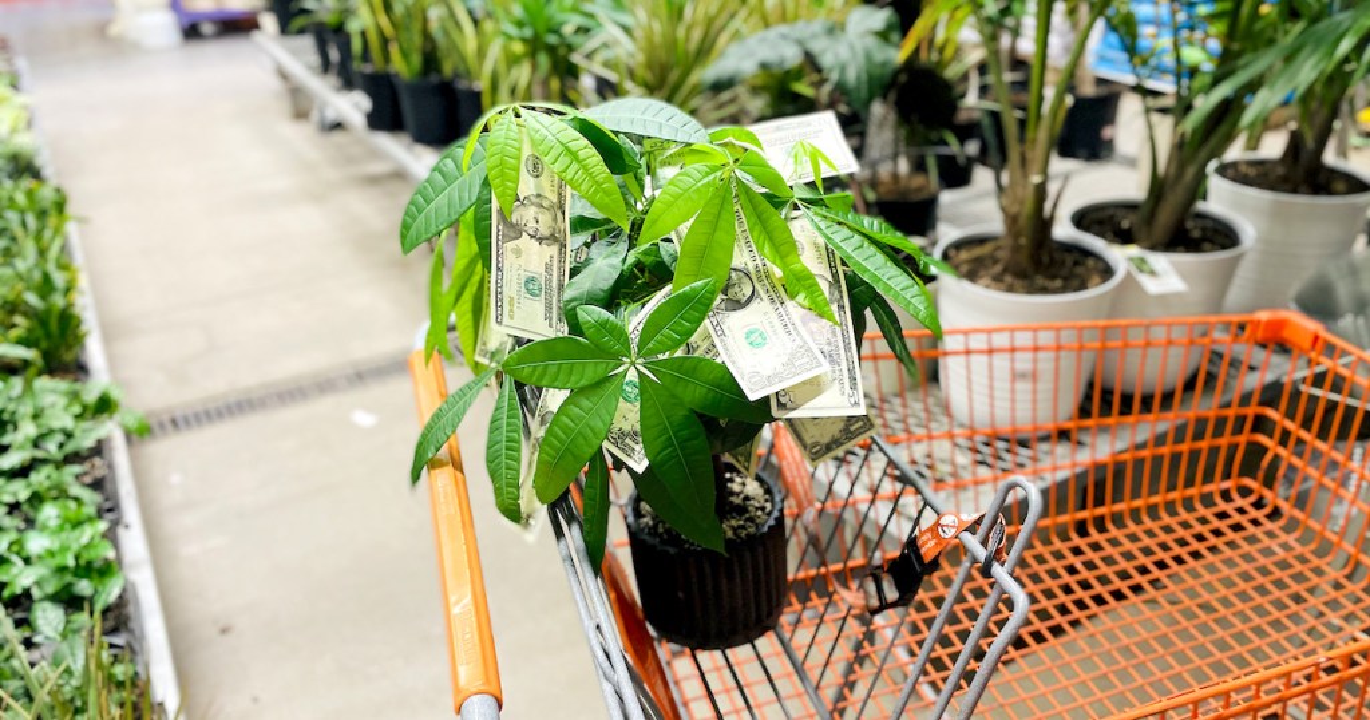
> Before I do anything, I need to know how wide the money tree plant at pixel <638, 296> is.
(A) 786mm (B) 194mm (C) 1584mm (D) 390mm
D
> How wide does the white ceramic planter at pixel <1008, 355> measure?
(A) 303mm (B) 525mm
A
> To pick up the dollar bill at pixel <530, 254>, how wide is it across?
(A) 118mm (B) 62mm (C) 33mm (D) 222mm
B
> Find the depth of the dollar bill at pixel <530, 254>.
(A) 4031mm (B) 2090mm (C) 7772mm (D) 1084mm
D
> How long is the dollar bill at pixel <530, 254>?
(A) 87mm (B) 500mm (C) 279mm (D) 156mm
D
> Measure the width of the black nursery pot at pixel <711, 584> from the image.
(A) 96mm (B) 160mm
B
